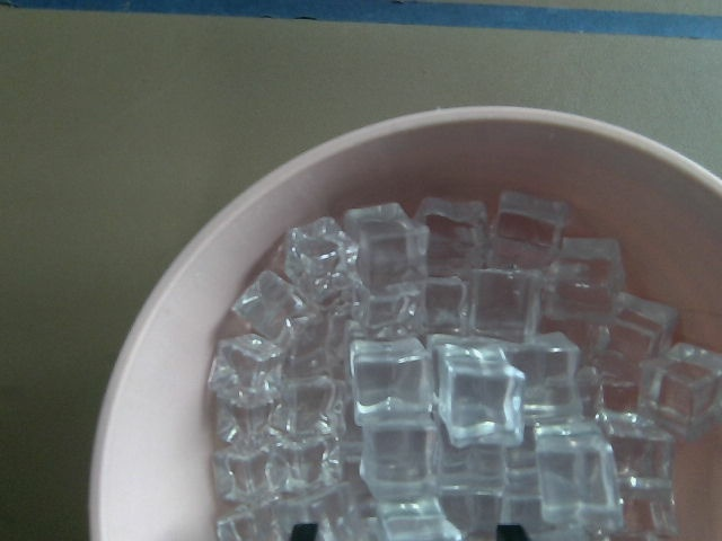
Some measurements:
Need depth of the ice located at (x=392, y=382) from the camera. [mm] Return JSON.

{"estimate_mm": 167}

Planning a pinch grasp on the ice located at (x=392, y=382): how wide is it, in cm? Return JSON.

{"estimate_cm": 2.6}

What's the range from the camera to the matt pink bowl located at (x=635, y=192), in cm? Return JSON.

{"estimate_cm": 14.9}

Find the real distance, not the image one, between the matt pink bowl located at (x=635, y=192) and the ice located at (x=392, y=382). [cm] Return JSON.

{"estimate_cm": 9.2}

